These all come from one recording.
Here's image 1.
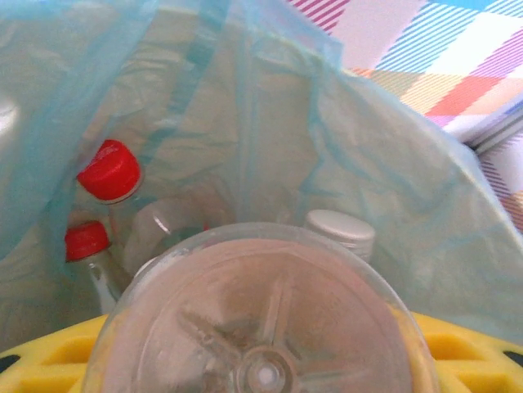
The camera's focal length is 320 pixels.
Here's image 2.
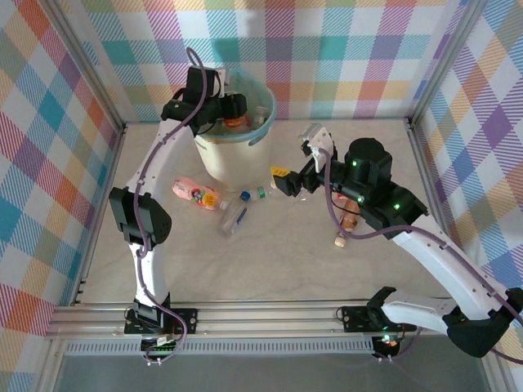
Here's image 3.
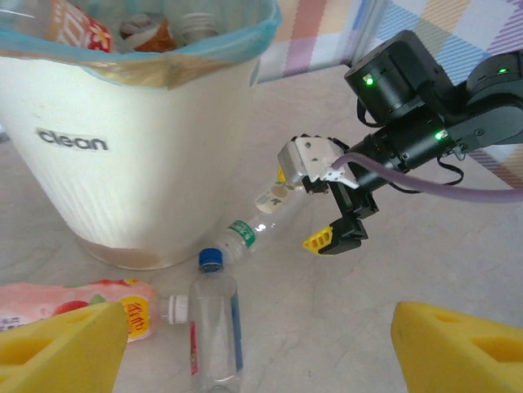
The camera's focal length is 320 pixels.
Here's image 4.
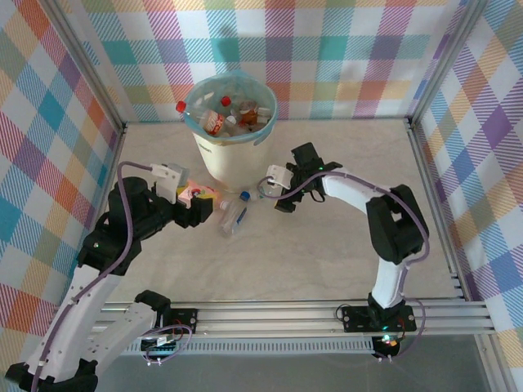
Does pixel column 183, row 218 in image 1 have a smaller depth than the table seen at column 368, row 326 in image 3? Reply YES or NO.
YES

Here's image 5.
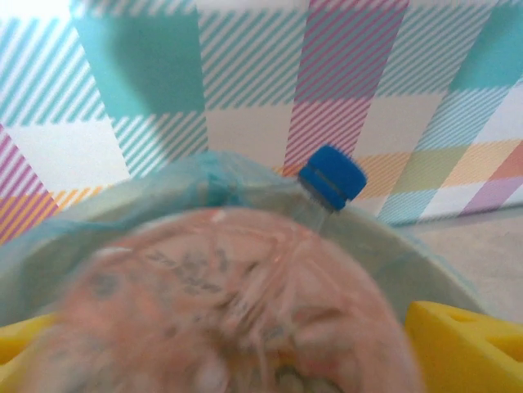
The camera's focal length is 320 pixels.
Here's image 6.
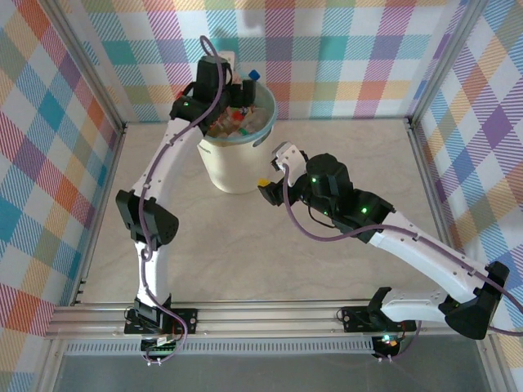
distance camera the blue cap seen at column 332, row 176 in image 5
approximately 16.0 centimeters

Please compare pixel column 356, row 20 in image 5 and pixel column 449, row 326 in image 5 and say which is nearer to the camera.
pixel column 449, row 326 in image 5

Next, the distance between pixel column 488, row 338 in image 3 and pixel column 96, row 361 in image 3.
approximately 9.0 centimeters

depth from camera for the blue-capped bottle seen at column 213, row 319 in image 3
approximately 34.9 centimeters

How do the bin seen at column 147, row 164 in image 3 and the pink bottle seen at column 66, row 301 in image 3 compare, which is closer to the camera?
the bin

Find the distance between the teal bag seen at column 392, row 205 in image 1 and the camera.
approximately 16.6 centimeters

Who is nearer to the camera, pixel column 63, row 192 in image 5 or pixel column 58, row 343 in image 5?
pixel column 58, row 343 in image 5

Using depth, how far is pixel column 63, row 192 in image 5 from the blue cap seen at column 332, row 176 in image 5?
approximately 31.2 centimeters

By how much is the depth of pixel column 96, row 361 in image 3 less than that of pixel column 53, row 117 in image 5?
20.1 centimeters

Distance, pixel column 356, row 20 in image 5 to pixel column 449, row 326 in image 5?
approximately 26.6 centimeters

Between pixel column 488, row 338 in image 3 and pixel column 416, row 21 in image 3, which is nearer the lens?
pixel column 488, row 338 in image 3

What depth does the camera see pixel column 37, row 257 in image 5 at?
approximately 15.3 centimeters

